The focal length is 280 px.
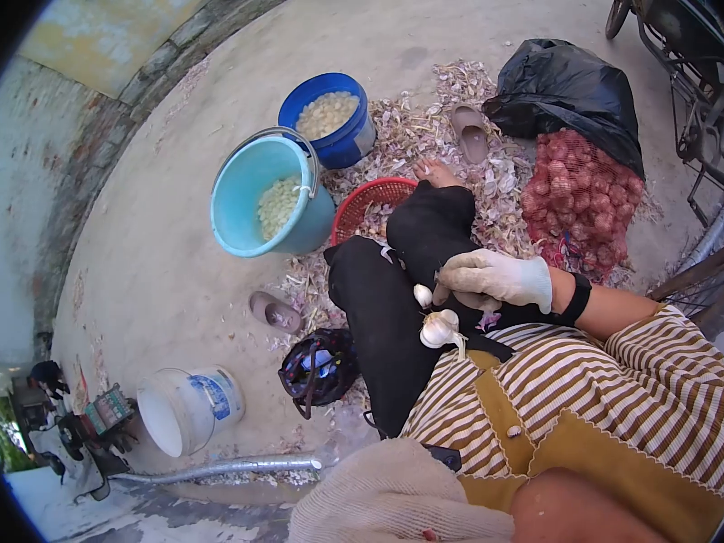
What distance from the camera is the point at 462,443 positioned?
0.197 meters

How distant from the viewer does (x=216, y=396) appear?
2.730 feet

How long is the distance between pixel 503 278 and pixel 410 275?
0.626 feet

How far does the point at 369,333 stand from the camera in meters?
0.404

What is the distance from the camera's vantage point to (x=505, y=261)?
10.76 inches

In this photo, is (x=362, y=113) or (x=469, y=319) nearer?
(x=469, y=319)

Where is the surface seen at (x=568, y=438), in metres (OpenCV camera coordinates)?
(0.141, 0.116, 0.127)

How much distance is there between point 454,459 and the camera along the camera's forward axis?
0.544ft

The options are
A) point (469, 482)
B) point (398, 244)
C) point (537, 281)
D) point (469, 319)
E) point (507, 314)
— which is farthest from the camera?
point (398, 244)

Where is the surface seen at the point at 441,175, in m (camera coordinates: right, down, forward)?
(0.227, -0.280, 0.753)

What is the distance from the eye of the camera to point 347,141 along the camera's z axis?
718 mm

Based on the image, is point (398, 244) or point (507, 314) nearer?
point (507, 314)

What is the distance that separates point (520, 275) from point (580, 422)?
169 millimetres

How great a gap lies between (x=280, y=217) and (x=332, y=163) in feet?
0.789

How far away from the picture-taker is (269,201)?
0.872 meters

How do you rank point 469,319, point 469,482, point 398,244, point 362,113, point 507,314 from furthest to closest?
point 362,113, point 398,244, point 469,319, point 507,314, point 469,482

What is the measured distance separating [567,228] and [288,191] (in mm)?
870

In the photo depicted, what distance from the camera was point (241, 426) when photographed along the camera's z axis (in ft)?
3.199

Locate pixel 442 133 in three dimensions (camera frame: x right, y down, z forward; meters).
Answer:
(0.252, -0.443, 0.783)

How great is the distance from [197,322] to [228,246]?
61.5 cm

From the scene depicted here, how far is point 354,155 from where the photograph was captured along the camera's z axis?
0.796 meters

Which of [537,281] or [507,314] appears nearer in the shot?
[537,281]

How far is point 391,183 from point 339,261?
417 millimetres
